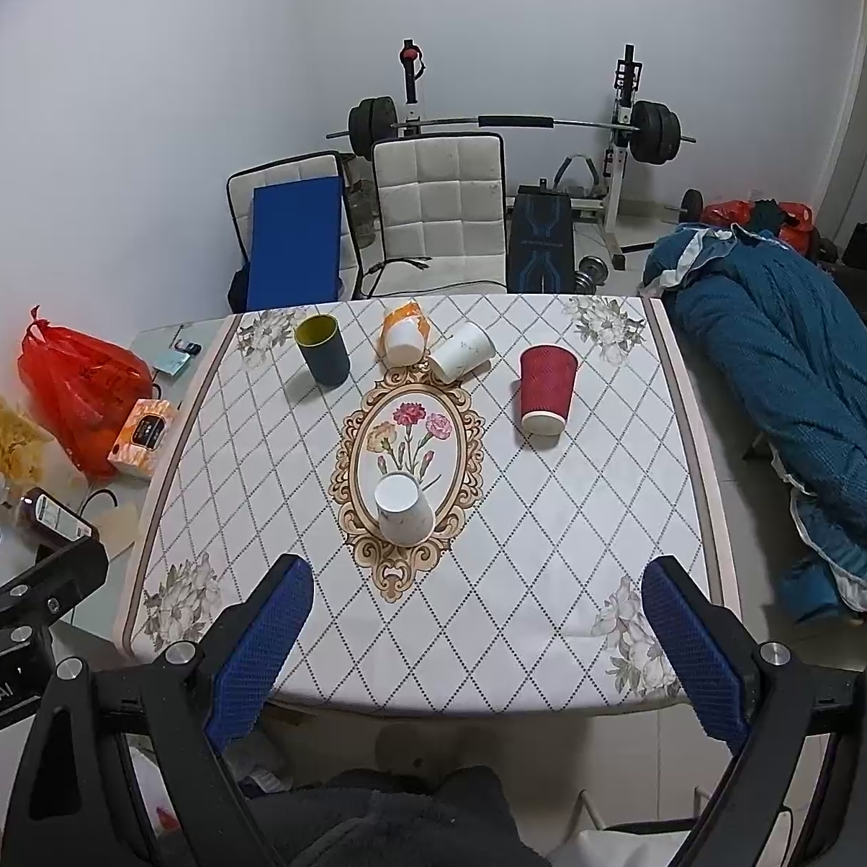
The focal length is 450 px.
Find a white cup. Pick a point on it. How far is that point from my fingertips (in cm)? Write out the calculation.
Where the fingertips would meet: at (478, 560), depth ≈ 12.9 cm
White cup: at (405, 512), depth ≈ 49.3 cm
Ahead = object depth − fingertip depth = 49.3 − 12.9 = 36.4 cm
Right of the fingertips ≈ -7.9 cm
Down from the fingertips ≈ 4.7 cm
Straight-line distance = √(ahead² + right² + down²) = √(36.4² + (-7.9)² + 4.7²) = 37.5 cm
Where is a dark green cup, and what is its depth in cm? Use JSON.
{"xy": [317, 336], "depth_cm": 66.7}
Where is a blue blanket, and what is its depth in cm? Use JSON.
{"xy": [837, 411], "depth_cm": 98.9}
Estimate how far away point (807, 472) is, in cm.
97.1
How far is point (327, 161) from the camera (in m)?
1.113
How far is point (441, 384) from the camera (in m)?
0.699
